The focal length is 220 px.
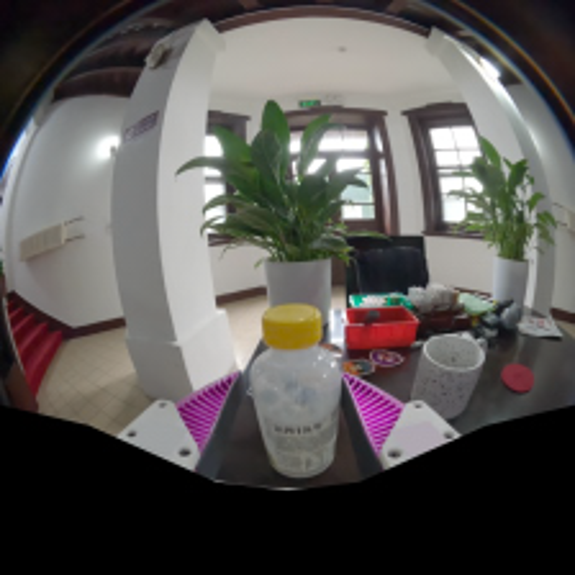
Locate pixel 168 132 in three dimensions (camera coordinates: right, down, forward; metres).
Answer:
(-0.635, -0.817, 0.836)

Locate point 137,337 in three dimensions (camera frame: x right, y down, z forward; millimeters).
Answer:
(-912, 307, 1107)

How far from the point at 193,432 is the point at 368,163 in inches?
154.02

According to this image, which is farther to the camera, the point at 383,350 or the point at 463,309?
the point at 463,309

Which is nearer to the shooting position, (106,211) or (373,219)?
(106,211)

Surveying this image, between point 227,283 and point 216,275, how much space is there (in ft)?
0.690

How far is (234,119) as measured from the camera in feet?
8.748

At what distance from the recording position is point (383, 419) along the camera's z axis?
0.089m

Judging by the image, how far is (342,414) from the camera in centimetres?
24.2

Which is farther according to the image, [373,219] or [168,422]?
[373,219]

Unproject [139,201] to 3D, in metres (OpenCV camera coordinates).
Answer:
(-0.753, -0.433, 0.894)

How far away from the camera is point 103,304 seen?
7.267ft

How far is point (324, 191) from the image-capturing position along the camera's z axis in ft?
1.296

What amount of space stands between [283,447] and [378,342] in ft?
0.981

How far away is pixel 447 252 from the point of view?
8.970 feet

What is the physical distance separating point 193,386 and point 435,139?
13.969 feet

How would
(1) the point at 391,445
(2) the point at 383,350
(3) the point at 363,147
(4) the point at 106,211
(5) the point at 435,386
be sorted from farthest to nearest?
(3) the point at 363,147
(4) the point at 106,211
(2) the point at 383,350
(5) the point at 435,386
(1) the point at 391,445

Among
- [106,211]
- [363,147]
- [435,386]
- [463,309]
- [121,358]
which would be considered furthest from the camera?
[363,147]

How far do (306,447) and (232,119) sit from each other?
148.57 inches

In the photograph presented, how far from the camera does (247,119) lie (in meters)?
2.790

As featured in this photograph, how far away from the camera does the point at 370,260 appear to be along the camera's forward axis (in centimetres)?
93.9

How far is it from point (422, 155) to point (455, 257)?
5.361 ft

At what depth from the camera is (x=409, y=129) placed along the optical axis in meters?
2.455
